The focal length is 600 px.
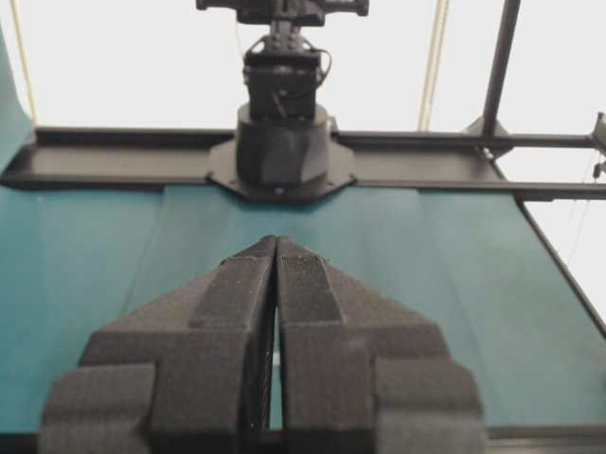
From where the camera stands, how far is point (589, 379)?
503 mm

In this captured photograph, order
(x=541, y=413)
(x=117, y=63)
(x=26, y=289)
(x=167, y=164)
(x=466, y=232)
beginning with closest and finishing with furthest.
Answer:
(x=541, y=413)
(x=26, y=289)
(x=466, y=232)
(x=167, y=164)
(x=117, y=63)

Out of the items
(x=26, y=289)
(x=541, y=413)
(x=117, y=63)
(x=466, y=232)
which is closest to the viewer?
(x=541, y=413)

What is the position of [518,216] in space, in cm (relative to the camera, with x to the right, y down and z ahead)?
(27.8, -0.9, 73.7)

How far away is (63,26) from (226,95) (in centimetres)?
31.1

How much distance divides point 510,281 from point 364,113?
63.2cm

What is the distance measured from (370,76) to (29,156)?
2.053ft

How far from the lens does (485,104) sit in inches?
36.87

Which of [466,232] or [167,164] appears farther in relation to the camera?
[167,164]

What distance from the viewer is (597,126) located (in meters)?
0.948

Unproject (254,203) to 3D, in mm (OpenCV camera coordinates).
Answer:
(-46, -24, 736)

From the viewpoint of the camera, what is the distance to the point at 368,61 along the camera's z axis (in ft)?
3.703

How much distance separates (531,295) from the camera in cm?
60.0

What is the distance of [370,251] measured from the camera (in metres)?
0.656

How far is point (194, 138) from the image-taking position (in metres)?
0.904

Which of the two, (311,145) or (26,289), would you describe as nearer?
(26,289)

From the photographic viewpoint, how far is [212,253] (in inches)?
25.24

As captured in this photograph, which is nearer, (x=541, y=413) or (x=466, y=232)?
(x=541, y=413)

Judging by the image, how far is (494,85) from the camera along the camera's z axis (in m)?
0.919

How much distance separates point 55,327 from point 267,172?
0.311 m

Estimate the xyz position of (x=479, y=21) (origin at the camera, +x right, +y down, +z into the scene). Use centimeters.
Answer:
(33.8, -36.4, 108.2)

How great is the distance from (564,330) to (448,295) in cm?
10.9

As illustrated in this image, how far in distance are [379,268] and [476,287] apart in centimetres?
10.0
